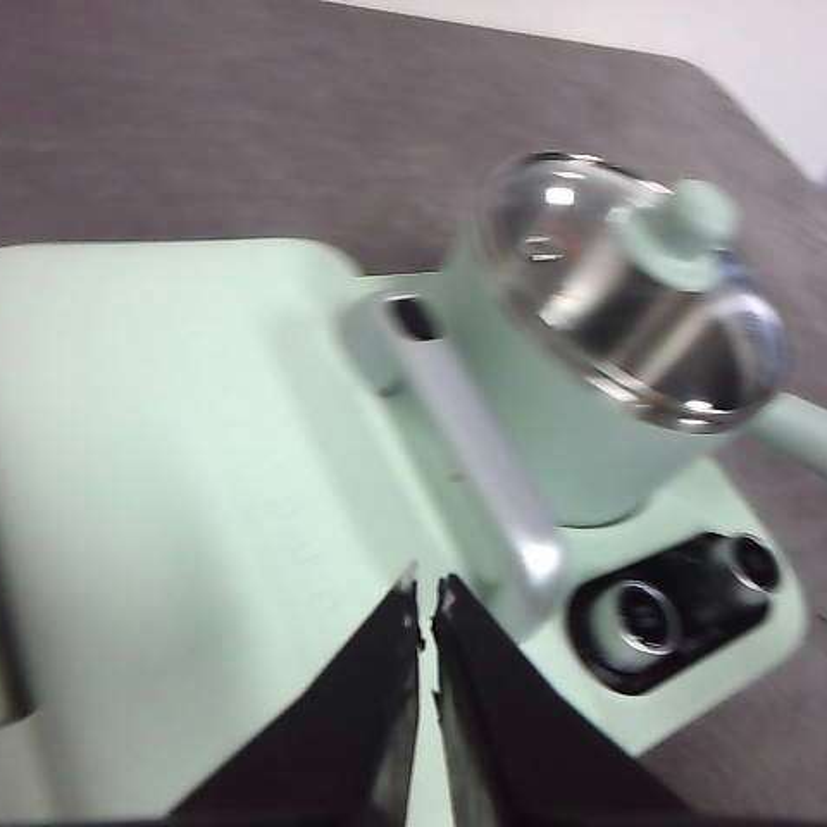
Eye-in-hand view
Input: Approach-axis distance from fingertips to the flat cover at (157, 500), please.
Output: 12.1 centimeters
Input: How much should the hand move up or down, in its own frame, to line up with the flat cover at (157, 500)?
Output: 4.3 centimeters down
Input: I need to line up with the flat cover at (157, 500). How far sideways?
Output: 8.8 centimeters left
